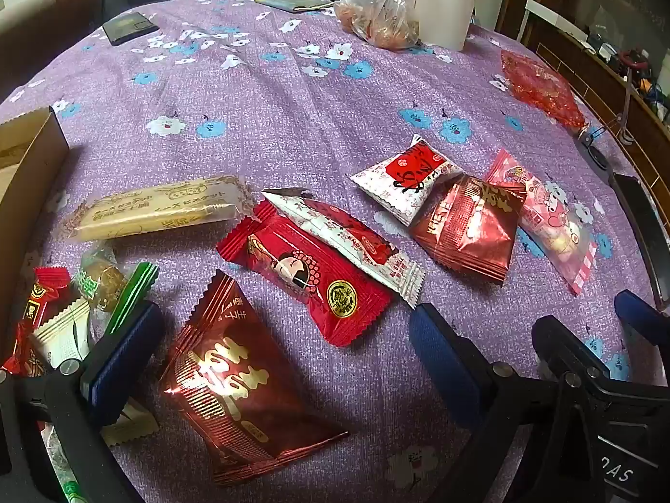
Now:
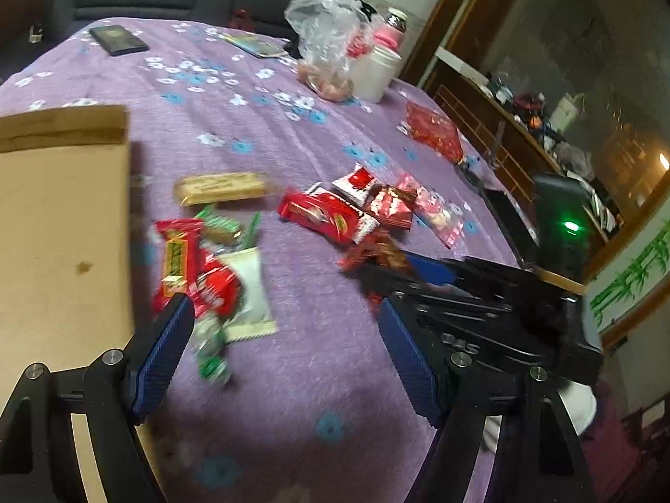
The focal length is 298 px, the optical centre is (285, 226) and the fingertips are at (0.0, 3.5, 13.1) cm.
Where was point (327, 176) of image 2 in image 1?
[353, 163]
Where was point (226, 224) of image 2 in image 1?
[86, 284]
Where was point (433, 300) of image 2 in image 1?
out of view
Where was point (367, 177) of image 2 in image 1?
[431, 160]
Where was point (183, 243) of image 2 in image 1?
[36, 307]
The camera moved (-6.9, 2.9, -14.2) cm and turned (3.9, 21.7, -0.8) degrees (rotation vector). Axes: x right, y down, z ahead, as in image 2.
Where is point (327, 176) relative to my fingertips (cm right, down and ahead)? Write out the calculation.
In image 1: (353, 163)
Lens distortion: small
Corrected for the turn = (353, 163) rotated by (-3.9, -21.7, 0.8) degrees = (239, 185)
Shift in x = 239 − 327 = -88 px
Pixels from centre = 239 − 285 = -46 px
Depth = (focal length × move right − pixels from centre × move ahead) ÷ shift = (298 × (-6.9) − (-46) × (-14.2)) ÷ (-88) = (-2056.2 − 653.2) ÷ (-88) = -2709.4 ÷ (-88) = 30.8 cm
Right of the camera = (x − centre x) × depth ÷ focal length = (327 − 285) × 30.8 ÷ 298 = 4.3 cm
Down from the camera = (y − centre y) × depth ÷ focal length = (176 − 226) × 30.8 ÷ 298 = -5.2 cm
From the fingertips = (right, down, depth) − fingertips = (4.3, -5.2, 30.8) − (0.0, 3.5, 13.1) = (4.3, -8.7, 17.7) cm
Between the fingers? no
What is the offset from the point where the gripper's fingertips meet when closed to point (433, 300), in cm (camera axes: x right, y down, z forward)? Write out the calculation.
In image 1: out of view, so can't triangulate
Depth ≈ 15.1 cm
Right of the camera ≈ 8.4 cm
Down from the camera ≈ 4.2 cm
From the fingertips = (right, down, depth) − fingertips = (8.4, 4.2, 15.1) − (0.0, 3.5, 13.1) = (8.4, 0.7, 2.0) cm
Between the fingers? no
